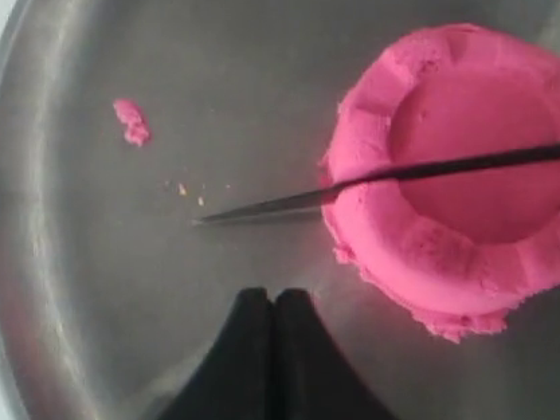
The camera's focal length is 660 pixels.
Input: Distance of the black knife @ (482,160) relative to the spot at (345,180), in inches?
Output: 1.2
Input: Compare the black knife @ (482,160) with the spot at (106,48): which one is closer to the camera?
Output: black knife @ (482,160)
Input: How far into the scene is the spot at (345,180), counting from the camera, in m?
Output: 0.155
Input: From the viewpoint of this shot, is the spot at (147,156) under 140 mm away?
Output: no
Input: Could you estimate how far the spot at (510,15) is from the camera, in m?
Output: 0.193
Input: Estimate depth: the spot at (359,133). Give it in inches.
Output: 6.0
